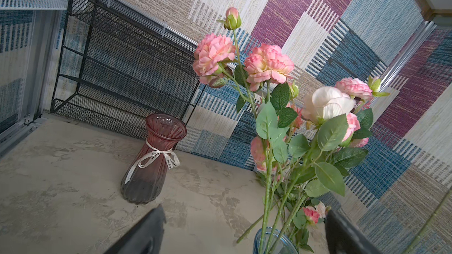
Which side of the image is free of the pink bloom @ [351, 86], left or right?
left
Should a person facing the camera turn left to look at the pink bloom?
yes
